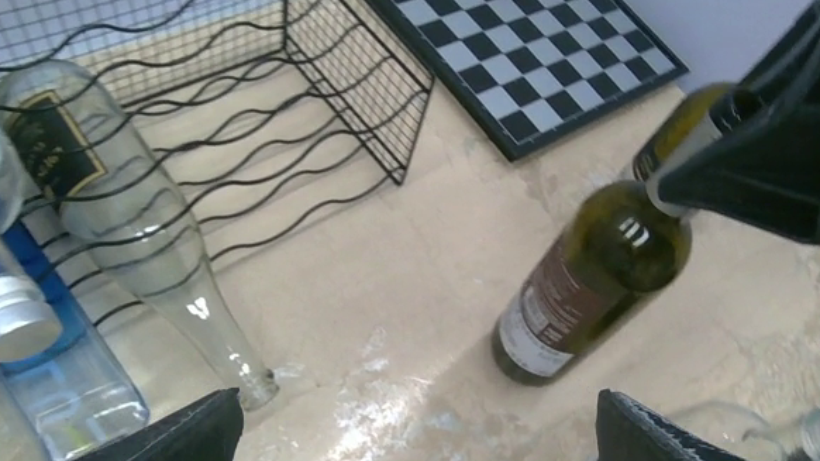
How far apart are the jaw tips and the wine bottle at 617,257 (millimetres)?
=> Distance is 231 mm.
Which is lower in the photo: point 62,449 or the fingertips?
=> Point 62,449 is lower in the photo.
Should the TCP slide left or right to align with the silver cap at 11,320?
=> Left, I think.
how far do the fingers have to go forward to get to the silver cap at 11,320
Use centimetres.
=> Looks like 10.2 cm.
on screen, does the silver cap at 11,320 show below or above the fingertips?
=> The silver cap at 11,320 appears above the fingertips in the camera image.
